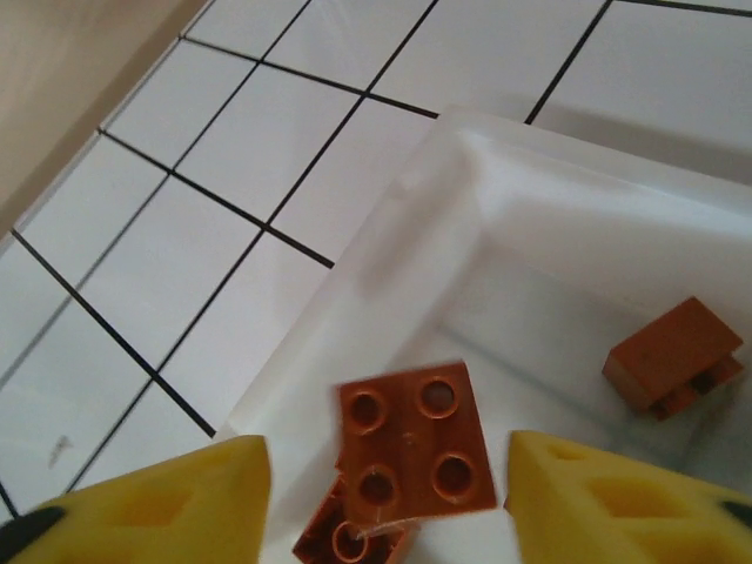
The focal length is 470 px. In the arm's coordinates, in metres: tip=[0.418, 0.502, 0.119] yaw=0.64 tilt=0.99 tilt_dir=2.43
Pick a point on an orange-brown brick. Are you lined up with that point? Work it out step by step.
Orange-brown brick: pixel (675, 358)
Where the gripper would land, going straight down: (468, 491)
Error right in the image ≈ 0.072 m
Error up in the image ≈ 0.032 m
Image right, in the arm's axes = (cos(yaw), sin(yaw)) = (cos(0.64), sin(0.64)) = (0.802, 0.597)
Image up, in the arm's axes = (-sin(yaw), cos(yaw)) = (-0.597, 0.802)
Move = error right · image right + error up · image up = 0.072 · (0.802, 0.597) + 0.032 · (-0.597, 0.802) = (0.039, 0.069) m
Goal = tip + move = (0.418, 0.502) + (0.039, 0.069) = (0.457, 0.571) m
Length of the move = √(0.039² + 0.069²) = 0.079 m
Lined up (within 0.02 m)? 0.079 ≥ 0.02, so no
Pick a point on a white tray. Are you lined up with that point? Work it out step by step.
White tray: pixel (523, 246)
Where the gripper would land, going straight down: (468, 491)
Error right in the image ≈ 0.034 m
Error up in the image ≈ 0.087 m
Image right, in the arm's axes = (cos(yaw), sin(yaw)) = (cos(0.64), sin(0.64)) = (0.802, 0.597)
Image up, in the arm's axes = (-sin(yaw), cos(yaw)) = (-0.597, 0.802)
Move = error right · image right + error up · image up = 0.034 · (0.802, 0.597) + 0.087 · (-0.597, 0.802) = (-0.025, 0.090) m
Goal = tip + move = (0.418, 0.502) + (-0.025, 0.090) = (0.393, 0.592) m
Length of the move = √((-0.025)² + 0.090²) = 0.093 m
Lined up (within 0.02 m)? 0.093 ≥ 0.02, so no
